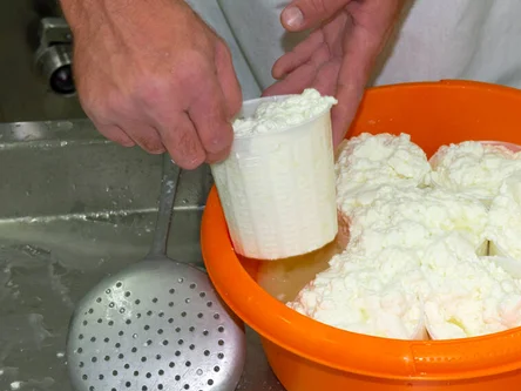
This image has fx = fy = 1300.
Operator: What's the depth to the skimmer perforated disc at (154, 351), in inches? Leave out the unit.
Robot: 44.4
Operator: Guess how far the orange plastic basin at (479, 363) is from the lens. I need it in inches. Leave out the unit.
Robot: 39.0
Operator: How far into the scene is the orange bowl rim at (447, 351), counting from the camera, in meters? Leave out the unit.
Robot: 0.990
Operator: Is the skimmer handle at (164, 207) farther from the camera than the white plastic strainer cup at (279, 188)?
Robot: yes
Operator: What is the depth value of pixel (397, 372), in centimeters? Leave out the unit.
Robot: 99.4
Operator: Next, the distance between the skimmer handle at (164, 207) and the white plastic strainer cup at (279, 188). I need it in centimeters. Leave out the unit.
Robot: 23.5
